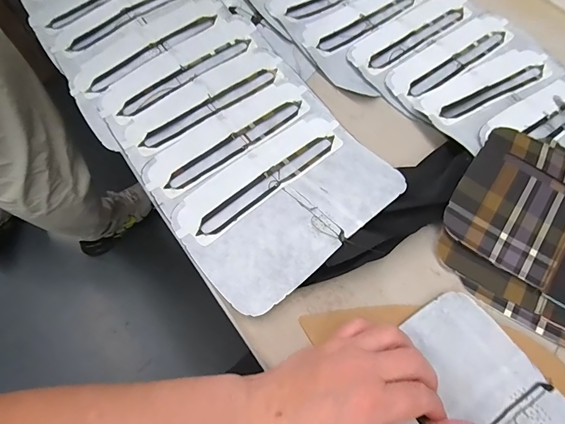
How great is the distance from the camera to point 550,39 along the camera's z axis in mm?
443

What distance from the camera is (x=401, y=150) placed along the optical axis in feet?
1.210

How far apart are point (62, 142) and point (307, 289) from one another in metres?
0.647

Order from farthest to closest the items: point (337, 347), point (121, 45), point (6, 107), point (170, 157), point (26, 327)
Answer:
point (26, 327), point (6, 107), point (121, 45), point (170, 157), point (337, 347)

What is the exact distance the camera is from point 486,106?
14.95 inches

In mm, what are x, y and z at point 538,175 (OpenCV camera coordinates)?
(228, -32, 327)

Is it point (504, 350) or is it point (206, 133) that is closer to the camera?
point (504, 350)

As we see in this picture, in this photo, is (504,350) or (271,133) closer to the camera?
(504,350)

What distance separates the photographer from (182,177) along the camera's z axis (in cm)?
35.4

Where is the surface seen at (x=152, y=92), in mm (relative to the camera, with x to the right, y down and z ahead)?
(-139, -128, 393)

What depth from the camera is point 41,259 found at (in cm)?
113.4

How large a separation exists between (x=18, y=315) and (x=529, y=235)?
1.376 m

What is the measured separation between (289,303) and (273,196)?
98mm

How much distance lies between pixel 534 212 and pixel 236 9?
0.383 meters

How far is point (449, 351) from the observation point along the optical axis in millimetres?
285

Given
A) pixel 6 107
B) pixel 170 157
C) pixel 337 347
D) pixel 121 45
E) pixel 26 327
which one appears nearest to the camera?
pixel 337 347

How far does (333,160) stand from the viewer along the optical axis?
361 mm

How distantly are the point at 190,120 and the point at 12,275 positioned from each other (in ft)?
3.594

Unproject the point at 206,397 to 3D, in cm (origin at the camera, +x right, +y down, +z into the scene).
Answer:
(-4.9, 11.8, 23.4)

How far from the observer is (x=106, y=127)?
37.5 cm

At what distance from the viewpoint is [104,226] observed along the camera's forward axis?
1.033 meters

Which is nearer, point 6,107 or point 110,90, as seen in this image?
point 110,90

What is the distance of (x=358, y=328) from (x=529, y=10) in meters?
0.468
